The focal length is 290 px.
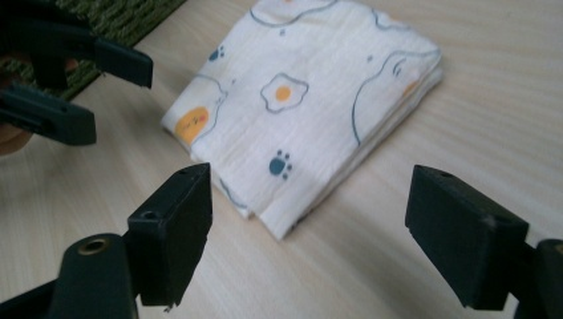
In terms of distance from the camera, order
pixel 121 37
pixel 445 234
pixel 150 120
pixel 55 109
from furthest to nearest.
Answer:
1. pixel 121 37
2. pixel 150 120
3. pixel 55 109
4. pixel 445 234

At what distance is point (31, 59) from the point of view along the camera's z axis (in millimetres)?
193

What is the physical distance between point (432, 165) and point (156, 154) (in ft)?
0.651

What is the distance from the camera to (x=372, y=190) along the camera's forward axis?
0.524 feet

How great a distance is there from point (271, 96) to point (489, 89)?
12.6 centimetres

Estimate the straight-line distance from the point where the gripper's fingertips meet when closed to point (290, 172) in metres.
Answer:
0.055

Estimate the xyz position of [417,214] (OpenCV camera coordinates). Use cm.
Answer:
(4.1, 1.6, 8.6)

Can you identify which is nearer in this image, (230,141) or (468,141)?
(468,141)

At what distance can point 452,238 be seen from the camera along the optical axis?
7.3 centimetres

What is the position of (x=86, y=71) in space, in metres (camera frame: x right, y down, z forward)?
(-0.210, -0.097, 0.311)

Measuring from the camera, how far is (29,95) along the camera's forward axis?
143mm

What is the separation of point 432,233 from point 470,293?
0.058 ft

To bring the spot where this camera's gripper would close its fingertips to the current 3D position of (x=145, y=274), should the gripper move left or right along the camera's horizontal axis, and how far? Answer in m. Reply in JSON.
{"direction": "left", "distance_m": 0.038}

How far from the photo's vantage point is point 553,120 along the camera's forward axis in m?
0.143

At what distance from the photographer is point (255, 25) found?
0.220 m

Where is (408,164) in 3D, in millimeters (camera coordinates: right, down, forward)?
(71, 2, 159)

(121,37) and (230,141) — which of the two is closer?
(230,141)

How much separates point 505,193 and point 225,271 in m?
0.152

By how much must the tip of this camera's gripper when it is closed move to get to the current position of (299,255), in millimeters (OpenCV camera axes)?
(1, 44, 46)

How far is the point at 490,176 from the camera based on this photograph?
14.2 centimetres

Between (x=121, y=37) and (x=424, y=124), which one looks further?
(x=121, y=37)

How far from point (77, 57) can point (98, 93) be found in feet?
0.386

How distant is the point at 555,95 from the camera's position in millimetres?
148

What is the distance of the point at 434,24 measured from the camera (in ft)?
0.633

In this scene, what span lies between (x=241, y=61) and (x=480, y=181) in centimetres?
17.3

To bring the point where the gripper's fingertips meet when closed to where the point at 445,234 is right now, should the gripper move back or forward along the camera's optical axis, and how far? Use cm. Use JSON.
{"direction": "back", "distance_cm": 3.7}

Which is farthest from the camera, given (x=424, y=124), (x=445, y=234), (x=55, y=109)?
(x=424, y=124)
